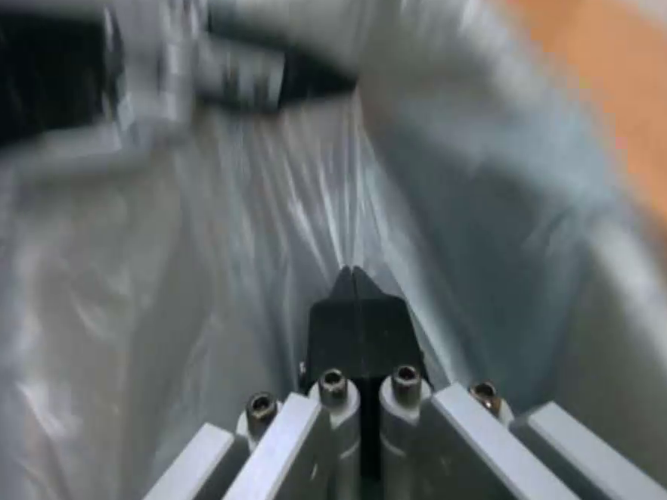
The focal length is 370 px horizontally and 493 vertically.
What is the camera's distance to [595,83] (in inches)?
10.66

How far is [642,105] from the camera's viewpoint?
27.0 cm

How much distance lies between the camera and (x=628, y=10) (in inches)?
15.43

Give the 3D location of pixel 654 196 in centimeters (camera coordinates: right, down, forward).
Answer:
(17.6, -2.2, 20.5)

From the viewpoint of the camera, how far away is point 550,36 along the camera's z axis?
29.9 centimetres

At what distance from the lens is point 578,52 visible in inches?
11.57

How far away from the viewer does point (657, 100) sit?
281mm

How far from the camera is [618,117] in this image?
0.817 ft

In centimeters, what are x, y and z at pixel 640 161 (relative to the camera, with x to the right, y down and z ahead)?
(18.4, -4.0, 22.4)

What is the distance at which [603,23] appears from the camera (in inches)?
13.76

